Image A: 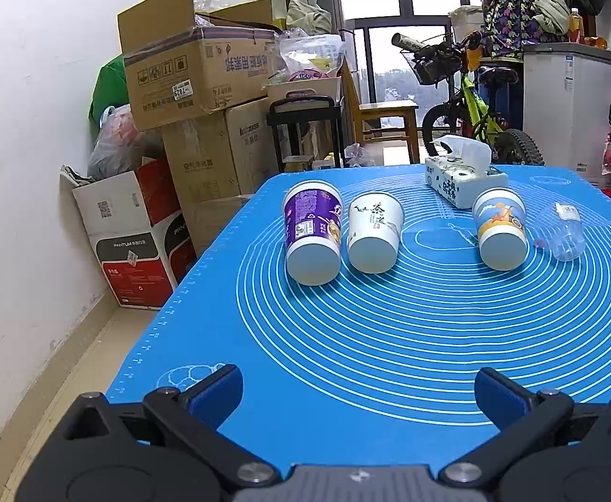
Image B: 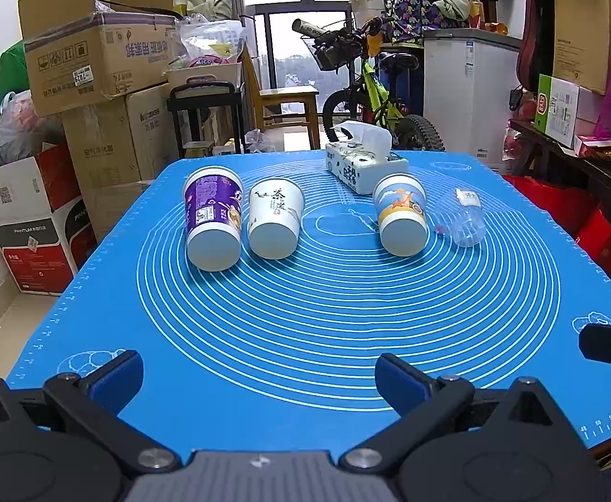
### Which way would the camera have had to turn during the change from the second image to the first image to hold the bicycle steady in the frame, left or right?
Right.

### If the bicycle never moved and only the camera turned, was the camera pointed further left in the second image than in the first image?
No.

